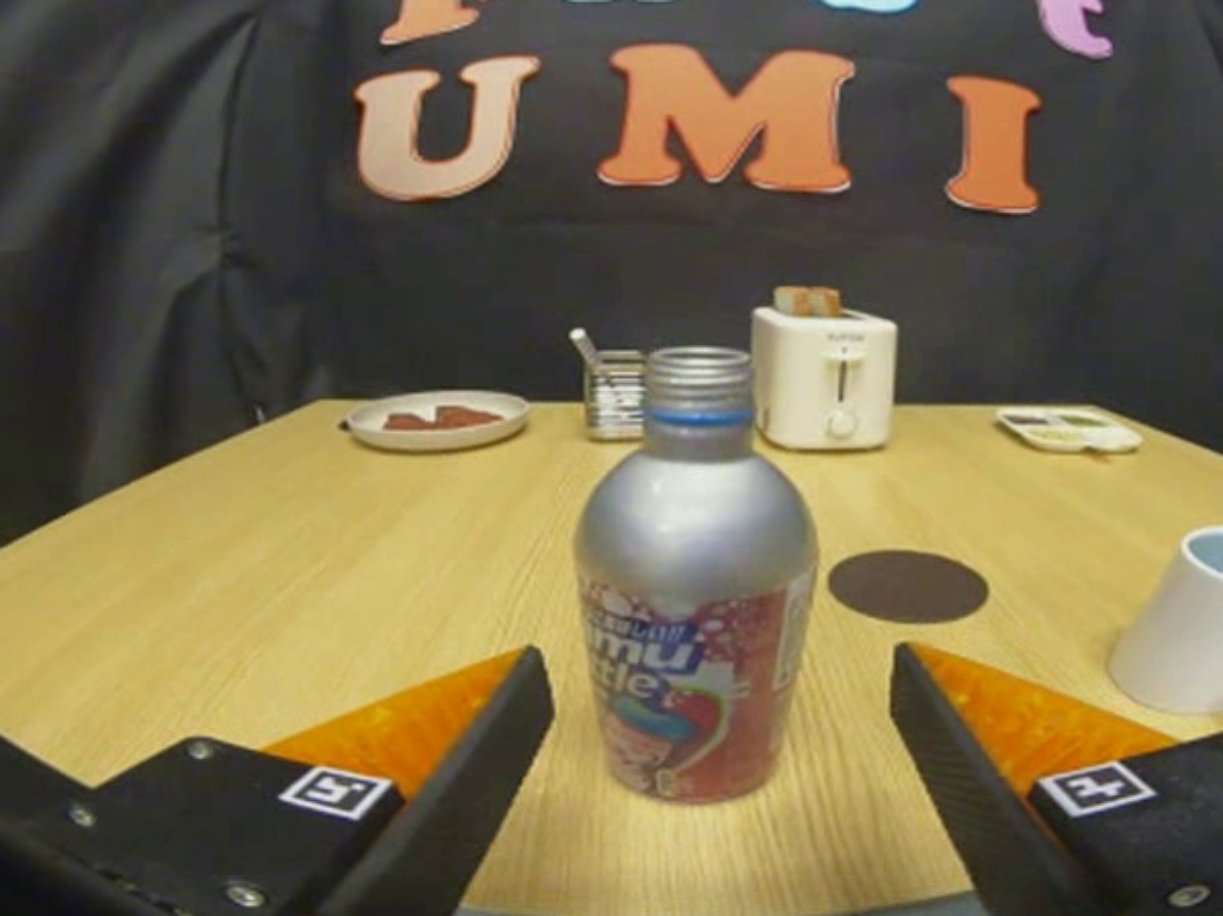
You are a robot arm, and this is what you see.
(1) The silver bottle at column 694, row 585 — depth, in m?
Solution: about 0.160 metres
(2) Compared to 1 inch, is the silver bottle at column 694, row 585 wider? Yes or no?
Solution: yes
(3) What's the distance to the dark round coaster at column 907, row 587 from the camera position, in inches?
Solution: about 13.8 inches
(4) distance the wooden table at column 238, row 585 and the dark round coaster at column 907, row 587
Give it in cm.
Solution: about 39.9 centimetres
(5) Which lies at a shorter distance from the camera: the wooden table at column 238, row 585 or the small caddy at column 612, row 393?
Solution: the wooden table
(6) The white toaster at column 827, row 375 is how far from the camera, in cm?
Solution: about 61.0 centimetres
